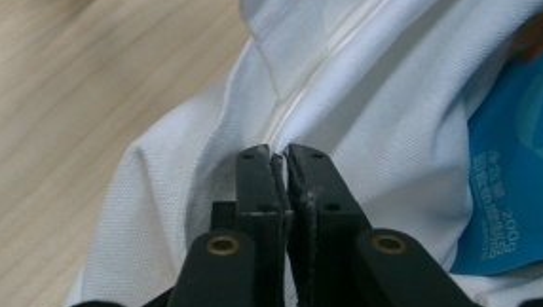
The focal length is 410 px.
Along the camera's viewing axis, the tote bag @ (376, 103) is 141 mm out.
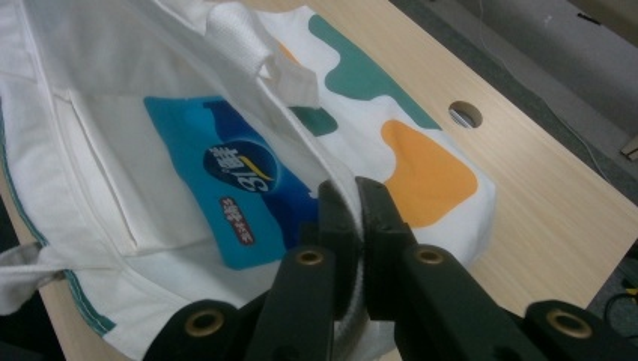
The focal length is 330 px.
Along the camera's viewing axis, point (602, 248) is 384 mm out.
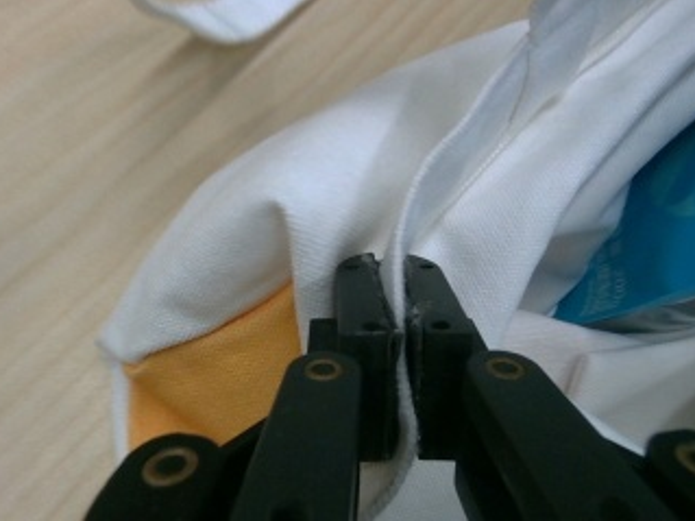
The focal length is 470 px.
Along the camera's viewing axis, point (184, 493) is 53 mm out.
